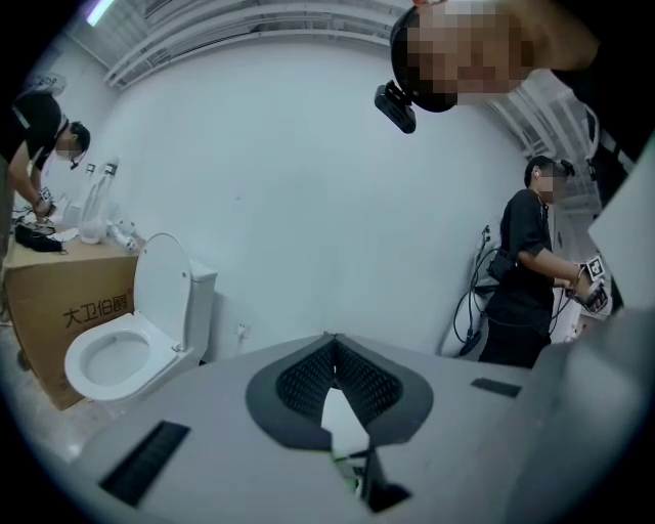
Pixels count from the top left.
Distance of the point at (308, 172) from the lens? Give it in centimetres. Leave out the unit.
65

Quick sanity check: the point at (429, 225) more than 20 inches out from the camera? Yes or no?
yes

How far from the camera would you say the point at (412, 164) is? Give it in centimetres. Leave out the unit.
66

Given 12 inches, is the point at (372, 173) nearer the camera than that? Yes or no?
no

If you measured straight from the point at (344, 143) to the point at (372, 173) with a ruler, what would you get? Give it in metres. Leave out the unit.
0.21

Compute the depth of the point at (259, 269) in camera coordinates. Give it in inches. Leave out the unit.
26

